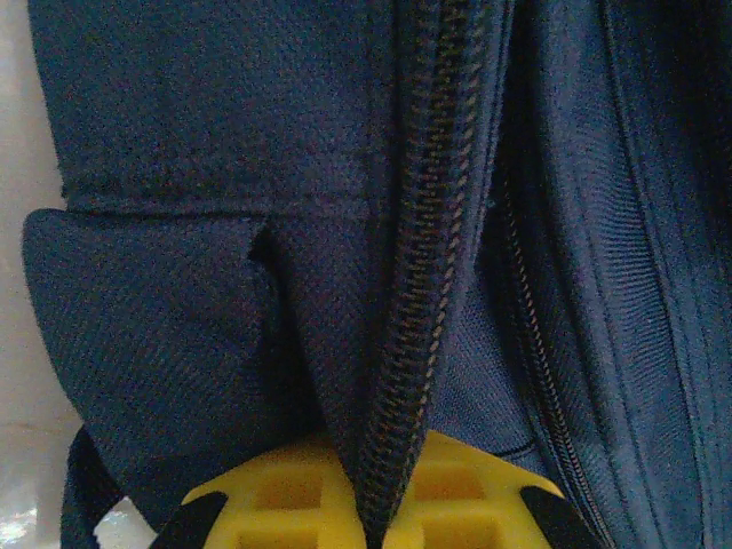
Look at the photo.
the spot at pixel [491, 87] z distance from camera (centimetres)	5
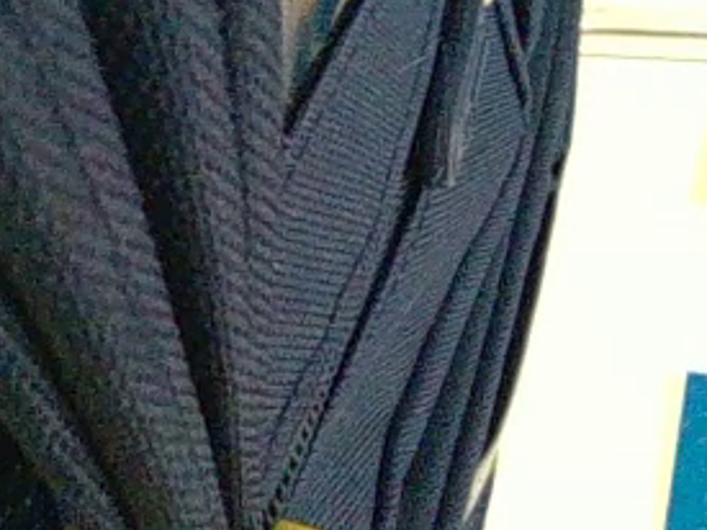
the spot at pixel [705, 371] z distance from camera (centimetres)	72
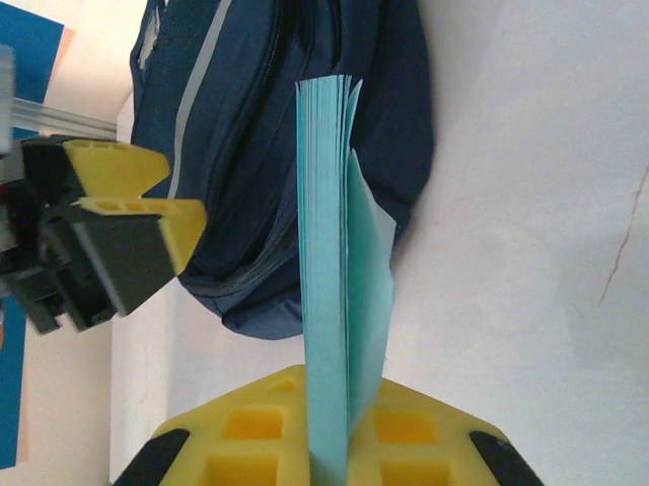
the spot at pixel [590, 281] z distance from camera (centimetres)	16
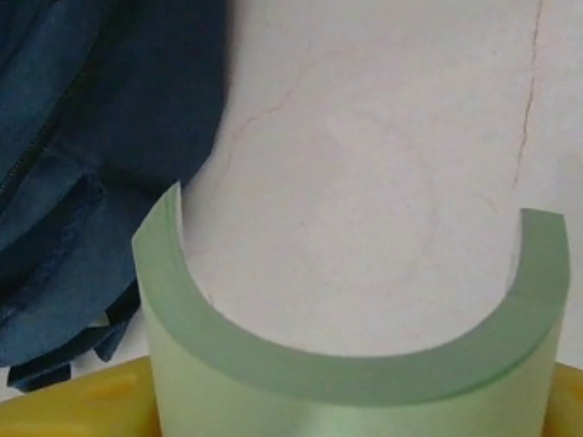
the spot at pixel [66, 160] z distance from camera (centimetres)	21
